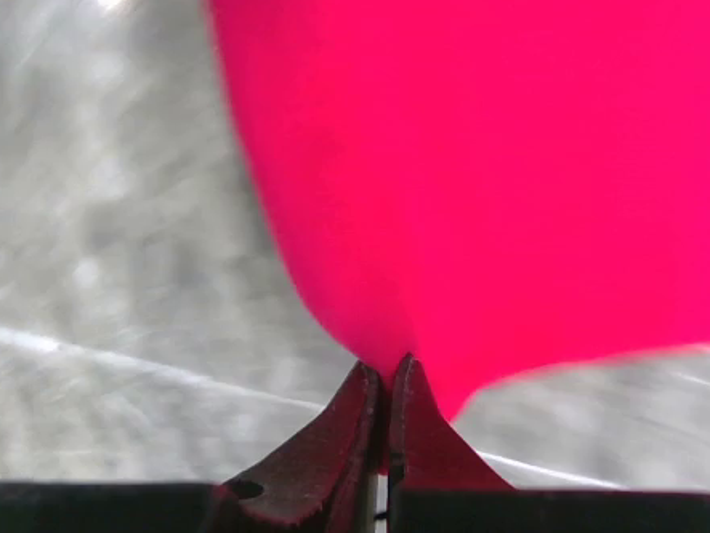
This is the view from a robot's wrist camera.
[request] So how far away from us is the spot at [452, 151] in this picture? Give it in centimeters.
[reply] approximately 17.0 cm
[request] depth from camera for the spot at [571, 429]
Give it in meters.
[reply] approximately 0.200 m
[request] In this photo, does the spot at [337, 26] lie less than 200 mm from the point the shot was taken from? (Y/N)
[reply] Y
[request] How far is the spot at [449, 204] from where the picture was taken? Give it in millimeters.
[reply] approximately 175 mm
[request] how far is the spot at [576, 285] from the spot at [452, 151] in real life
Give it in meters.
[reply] approximately 0.055 m
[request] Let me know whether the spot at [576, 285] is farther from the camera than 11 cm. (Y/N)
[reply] Y
